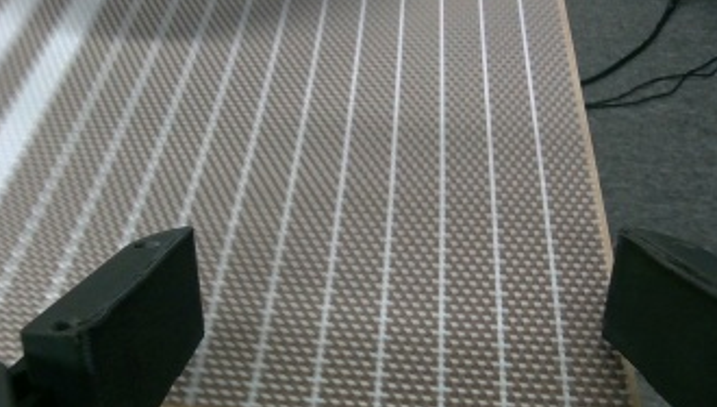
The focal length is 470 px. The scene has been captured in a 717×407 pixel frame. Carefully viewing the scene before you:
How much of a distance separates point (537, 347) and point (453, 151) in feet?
0.180

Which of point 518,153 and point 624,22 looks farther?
point 624,22

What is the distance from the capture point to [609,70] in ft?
3.435

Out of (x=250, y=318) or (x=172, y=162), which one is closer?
(x=250, y=318)

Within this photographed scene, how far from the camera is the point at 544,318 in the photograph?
4.14 inches

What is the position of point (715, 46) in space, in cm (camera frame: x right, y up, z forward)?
(81.5, 35.6, 107.0)

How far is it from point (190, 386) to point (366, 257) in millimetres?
48

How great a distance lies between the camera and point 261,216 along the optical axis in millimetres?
120

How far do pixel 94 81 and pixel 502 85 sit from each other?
0.124 metres

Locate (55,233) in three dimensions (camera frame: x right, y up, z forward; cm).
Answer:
(-7.7, -0.8, 12.0)

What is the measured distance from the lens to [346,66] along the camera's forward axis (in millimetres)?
146

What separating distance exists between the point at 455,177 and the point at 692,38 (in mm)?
1273

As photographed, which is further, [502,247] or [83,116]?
[83,116]

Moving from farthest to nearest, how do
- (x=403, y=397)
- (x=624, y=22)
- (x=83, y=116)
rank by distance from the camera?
(x=624, y=22) → (x=83, y=116) → (x=403, y=397)

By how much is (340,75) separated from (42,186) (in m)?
0.088

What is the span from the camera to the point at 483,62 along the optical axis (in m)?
0.146

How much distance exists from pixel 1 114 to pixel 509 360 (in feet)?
0.510

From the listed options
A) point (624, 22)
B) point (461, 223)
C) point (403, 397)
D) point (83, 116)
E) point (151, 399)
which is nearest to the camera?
point (151, 399)

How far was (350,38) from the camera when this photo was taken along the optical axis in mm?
152

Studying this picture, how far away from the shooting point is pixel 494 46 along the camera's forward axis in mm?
149

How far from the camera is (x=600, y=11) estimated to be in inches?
44.98

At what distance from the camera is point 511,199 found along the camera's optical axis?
121 millimetres

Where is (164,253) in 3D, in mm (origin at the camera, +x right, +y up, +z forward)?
(-31, -8, 76)
